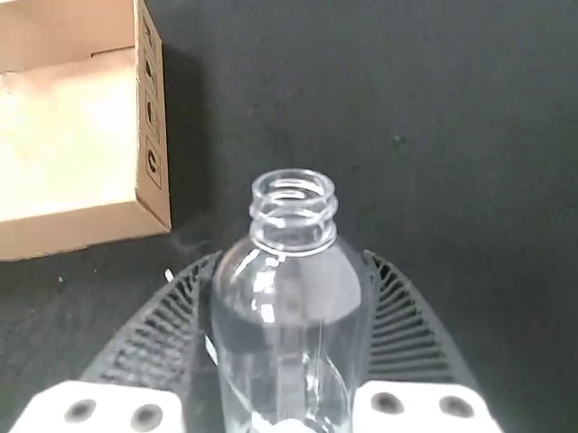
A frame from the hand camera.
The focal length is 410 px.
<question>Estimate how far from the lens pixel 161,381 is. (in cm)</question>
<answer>8.4 centimetres from the camera.</answer>
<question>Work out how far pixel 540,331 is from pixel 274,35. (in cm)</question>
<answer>Roughly 25.0 centimetres.</answer>
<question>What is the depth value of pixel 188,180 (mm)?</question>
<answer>Estimated at 258 millimetres.</answer>
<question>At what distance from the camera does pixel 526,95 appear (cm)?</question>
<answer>The camera is 25.8 centimetres from pixel 526,95.</answer>
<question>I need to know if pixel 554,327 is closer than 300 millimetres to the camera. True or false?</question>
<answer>True.</answer>
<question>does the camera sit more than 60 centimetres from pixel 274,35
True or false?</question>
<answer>False.</answer>
